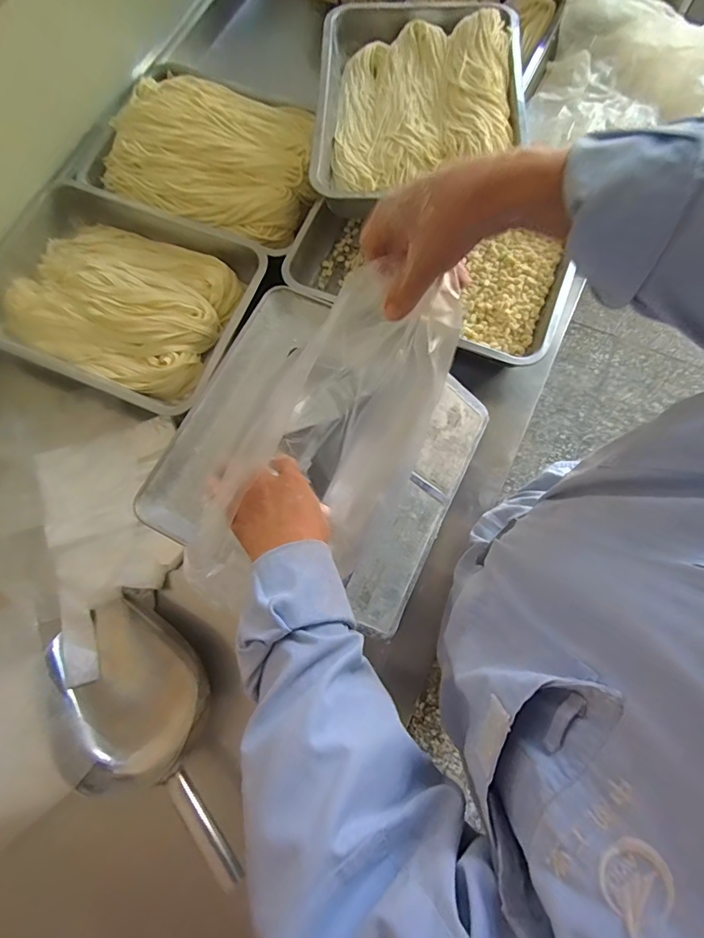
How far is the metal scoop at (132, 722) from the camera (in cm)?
51.4
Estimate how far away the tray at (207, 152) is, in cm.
71.4
